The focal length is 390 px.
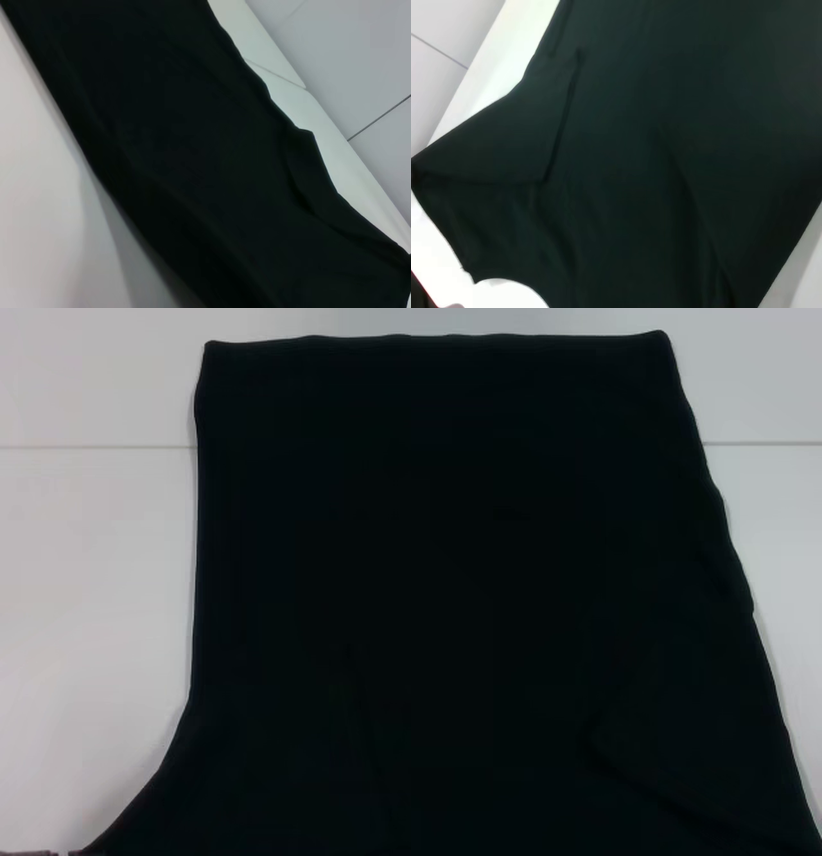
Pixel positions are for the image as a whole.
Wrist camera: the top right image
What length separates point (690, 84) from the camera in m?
0.360

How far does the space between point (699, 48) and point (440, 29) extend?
27.22 inches

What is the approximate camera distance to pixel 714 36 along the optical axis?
361mm

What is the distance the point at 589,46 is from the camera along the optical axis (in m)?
0.491

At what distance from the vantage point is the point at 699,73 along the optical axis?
35.8 centimetres

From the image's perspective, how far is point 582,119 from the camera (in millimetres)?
443

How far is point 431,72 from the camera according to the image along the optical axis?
0.854m

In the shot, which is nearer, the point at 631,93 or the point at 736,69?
the point at 736,69

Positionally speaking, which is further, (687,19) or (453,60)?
(453,60)

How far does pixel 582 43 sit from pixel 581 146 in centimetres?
15.5

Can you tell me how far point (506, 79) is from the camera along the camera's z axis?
641 millimetres

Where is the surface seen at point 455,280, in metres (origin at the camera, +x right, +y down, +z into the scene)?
(-0.206, 0.157, 0.492)

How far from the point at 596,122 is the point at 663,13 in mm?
135

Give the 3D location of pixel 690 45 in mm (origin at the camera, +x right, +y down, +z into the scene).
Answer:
(67, -105, 375)

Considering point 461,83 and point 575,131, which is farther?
point 461,83

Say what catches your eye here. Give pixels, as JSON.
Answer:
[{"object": "black shirt", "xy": [668, 161]}]

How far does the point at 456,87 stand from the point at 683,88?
68.4 centimetres

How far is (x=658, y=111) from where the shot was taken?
37.0 cm
